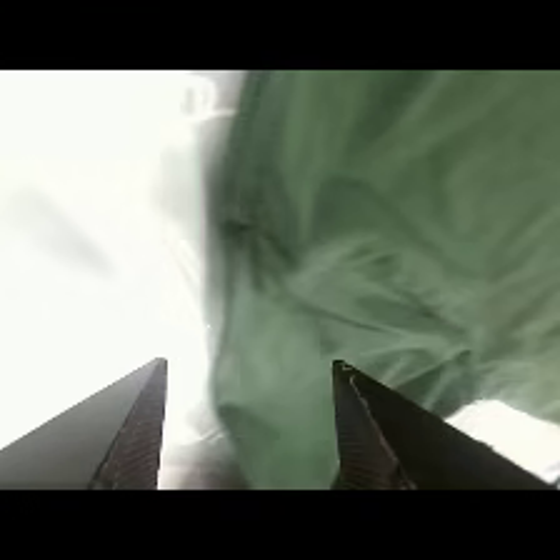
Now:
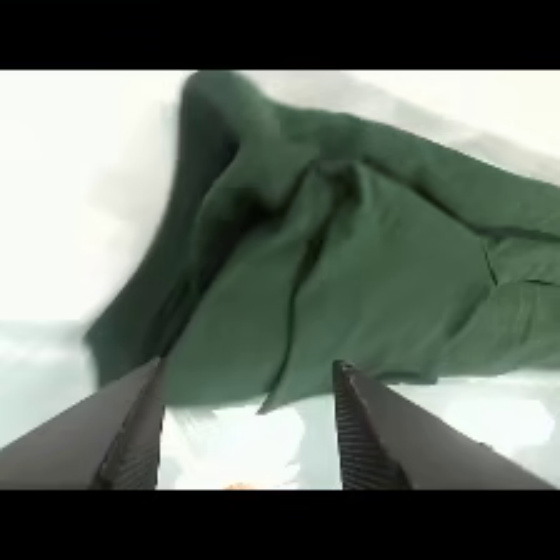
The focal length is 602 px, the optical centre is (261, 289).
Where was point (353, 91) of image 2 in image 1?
out of view
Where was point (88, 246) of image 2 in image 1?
out of view
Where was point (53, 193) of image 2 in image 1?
out of view
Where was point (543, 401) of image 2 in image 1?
out of view
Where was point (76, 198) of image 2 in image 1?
out of view
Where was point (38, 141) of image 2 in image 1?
out of view
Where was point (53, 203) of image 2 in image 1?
out of view
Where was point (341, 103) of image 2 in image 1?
out of view
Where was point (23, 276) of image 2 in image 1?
out of view
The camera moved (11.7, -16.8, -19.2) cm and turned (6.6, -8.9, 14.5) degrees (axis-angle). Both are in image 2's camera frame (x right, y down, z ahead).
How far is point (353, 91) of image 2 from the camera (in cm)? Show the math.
In image 1: out of view, so can't triangulate
Estimated depth ≈ 32.7 cm
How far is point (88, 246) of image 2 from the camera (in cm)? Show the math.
In image 1: out of view, so can't triangulate
Estimated depth ≈ 28.5 cm
